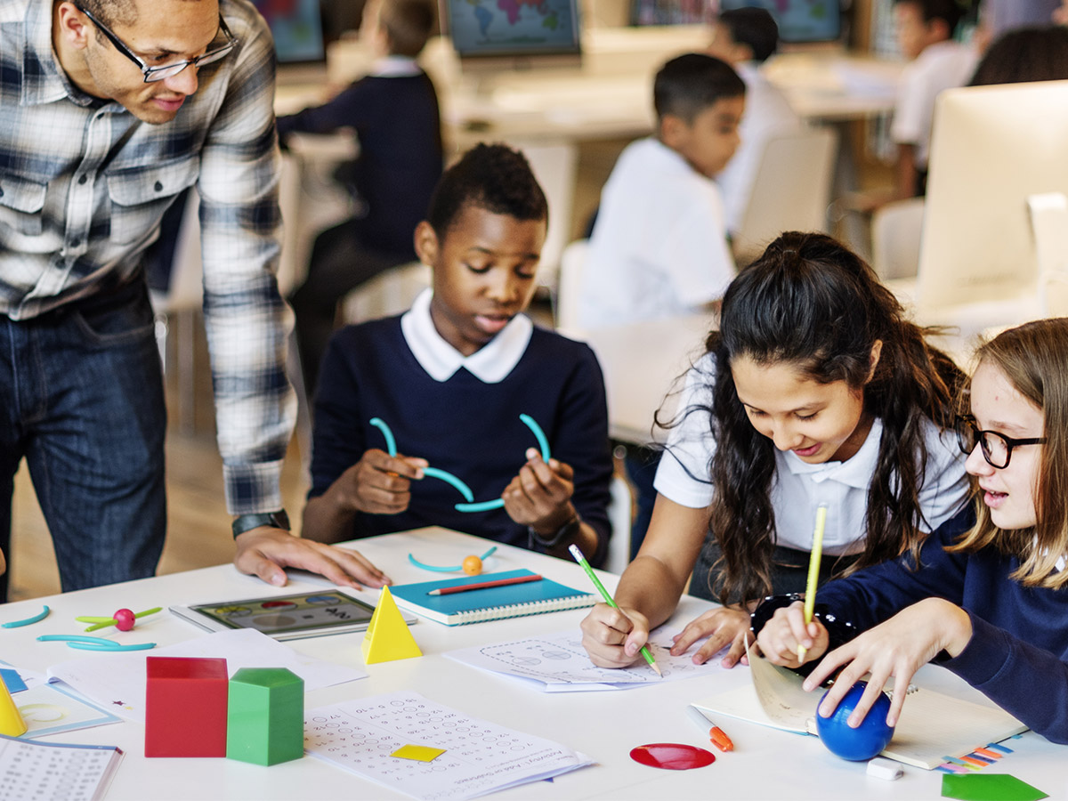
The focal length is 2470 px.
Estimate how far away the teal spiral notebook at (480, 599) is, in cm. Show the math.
Edge pixels: (391, 587), (594, 599)
True span across the view ≈ 24.0 cm
Apparent span = √((594 − 391)² + (599 − 587)²) = 203 px
Distance = focal length × true span / apparent span = 2470 × 24.0 / 203 = 292.0 cm
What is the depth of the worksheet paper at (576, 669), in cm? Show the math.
Edge pixels: (449, 657), (721, 657)
True span across the view ≈ 29.8 cm
Apparent span = 721 − 449 = 272 px
Distance = focal length × true span / apparent span = 2470 × 29.8 / 272 = 270.6 cm
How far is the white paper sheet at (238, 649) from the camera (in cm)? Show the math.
Edge pixels: (48, 671), (364, 675)
True span across the view ≈ 33.9 cm
Apparent span = √((364 − 48)² + (675 − 671)²) = 316 px
Distance = focal length × true span / apparent span = 2470 × 33.9 / 316 = 265.0 cm
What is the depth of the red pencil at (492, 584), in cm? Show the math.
Edge pixels: (428, 594), (542, 576)
True span across the view ≈ 13.9 cm
Apparent span = √((542 − 428)² + (594 − 576)²) = 115 px
Distance = focal length × true span / apparent span = 2470 × 13.9 / 115 = 298.5 cm
